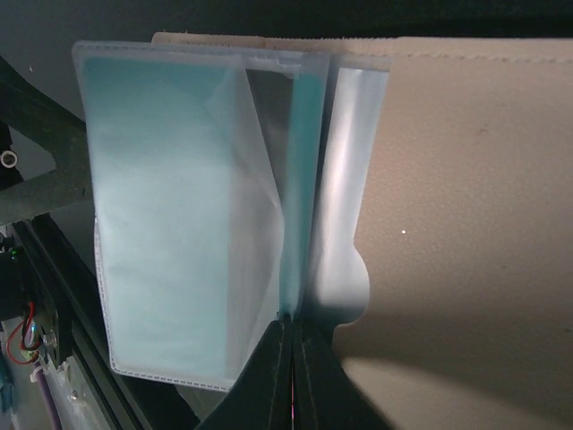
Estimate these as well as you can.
> From the camera's view, can you rule out the teal card near (152, 215) being to the left of the rounded pocket lip?
no
> If the teal card near (152, 215) tows the rounded pocket lip behind it, which way is the pair heading in the image, left or right?
left
> Should a centred tool travel away from or towards the left side of the frame to grab the card holder near (466, 179)?
away from
